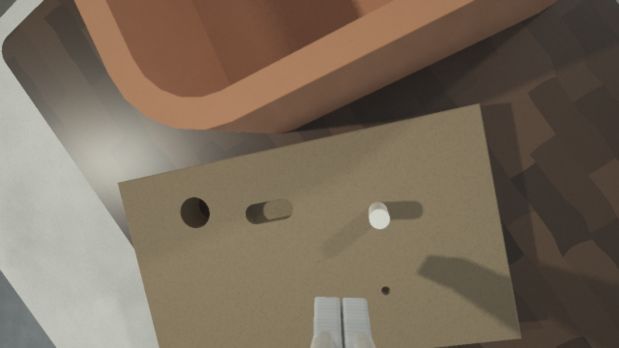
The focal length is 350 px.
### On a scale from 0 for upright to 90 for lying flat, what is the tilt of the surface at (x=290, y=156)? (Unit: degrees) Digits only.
90

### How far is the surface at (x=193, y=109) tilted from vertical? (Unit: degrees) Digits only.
90

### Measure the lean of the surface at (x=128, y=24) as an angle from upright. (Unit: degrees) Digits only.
0

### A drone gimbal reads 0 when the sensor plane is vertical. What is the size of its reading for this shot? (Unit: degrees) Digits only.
79

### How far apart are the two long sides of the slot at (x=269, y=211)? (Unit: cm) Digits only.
1

